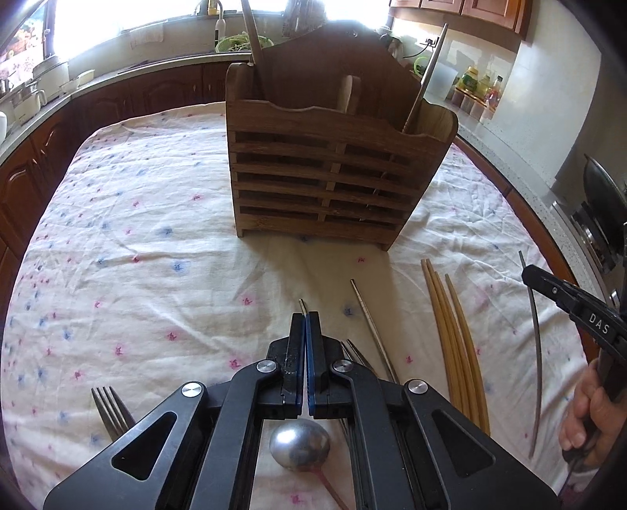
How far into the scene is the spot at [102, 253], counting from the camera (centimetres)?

16.8

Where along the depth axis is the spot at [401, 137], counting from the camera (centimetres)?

13.0

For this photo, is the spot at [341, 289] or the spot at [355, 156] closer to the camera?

spot at [355, 156]

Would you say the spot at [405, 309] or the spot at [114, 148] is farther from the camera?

spot at [114, 148]

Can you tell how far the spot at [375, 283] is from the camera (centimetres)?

19.4

